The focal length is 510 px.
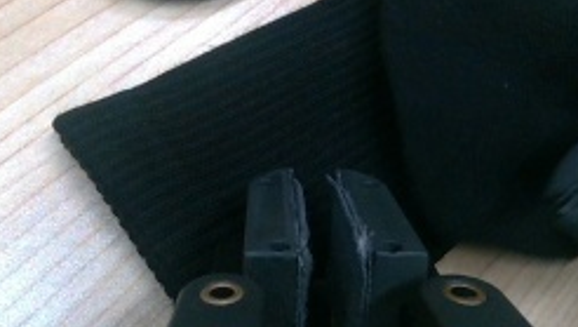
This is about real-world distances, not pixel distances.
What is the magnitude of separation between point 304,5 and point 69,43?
0.065 meters

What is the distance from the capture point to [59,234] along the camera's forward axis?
0.354 ft

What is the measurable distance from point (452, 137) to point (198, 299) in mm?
74

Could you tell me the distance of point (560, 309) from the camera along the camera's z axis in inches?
4.57

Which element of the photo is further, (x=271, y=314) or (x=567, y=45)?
(x=567, y=45)

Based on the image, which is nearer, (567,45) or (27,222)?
(27,222)

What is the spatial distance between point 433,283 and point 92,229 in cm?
7.4

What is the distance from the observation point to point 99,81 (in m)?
0.127

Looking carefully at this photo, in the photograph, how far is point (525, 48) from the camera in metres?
0.149

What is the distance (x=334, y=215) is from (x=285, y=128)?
0.026 metres

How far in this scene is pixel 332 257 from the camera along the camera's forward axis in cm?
9.1

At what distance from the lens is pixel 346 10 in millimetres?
146

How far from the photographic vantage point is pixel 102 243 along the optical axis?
10.8cm

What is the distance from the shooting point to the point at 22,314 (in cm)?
9.9

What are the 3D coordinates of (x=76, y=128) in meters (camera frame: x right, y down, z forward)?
(-0.048, -0.008, 0.113)

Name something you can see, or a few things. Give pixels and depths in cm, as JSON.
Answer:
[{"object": "black sock", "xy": [424, 92], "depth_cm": 12.4}]

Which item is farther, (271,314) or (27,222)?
(27,222)

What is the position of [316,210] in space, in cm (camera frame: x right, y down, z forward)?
(0.5, 0.9, 10.1)
